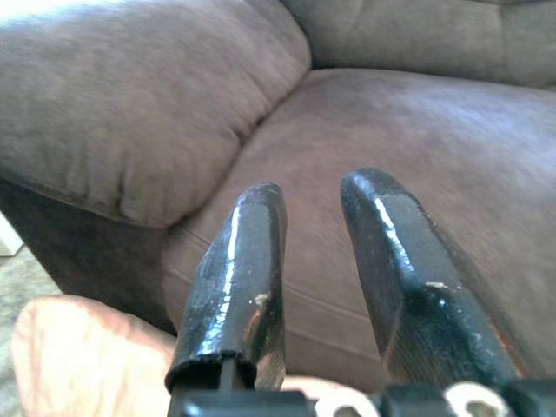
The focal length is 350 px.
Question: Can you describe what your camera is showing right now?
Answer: My two shiny black gripper fingers are in the foreground, pointing towards a soft brownish-grey sofa. Part of a person's bare skin shows at the lower left, behind the gripper. Bright light is falling on the upper left of the sofa.

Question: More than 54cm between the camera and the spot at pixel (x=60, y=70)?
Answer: No.

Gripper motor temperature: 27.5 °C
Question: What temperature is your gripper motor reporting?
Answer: My gripper motor is reporting 27.5 °C.

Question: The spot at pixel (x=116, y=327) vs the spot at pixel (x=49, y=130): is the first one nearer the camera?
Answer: No.

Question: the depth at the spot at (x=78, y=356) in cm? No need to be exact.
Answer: 33cm.

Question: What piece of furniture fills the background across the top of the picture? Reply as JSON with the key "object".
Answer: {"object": "sofa"}

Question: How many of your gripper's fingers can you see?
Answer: I can see two gripper fingers.

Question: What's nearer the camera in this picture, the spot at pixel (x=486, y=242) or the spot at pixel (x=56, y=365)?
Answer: The spot at pixel (x=486, y=242).

